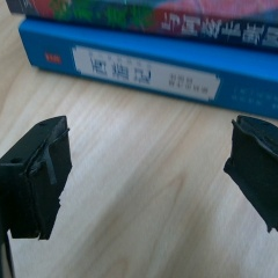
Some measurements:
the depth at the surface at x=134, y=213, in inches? 4.9 inches
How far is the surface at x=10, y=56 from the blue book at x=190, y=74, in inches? 5.2 inches
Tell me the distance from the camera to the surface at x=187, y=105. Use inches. 6.0 inches
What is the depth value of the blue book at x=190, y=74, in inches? 5.3 inches
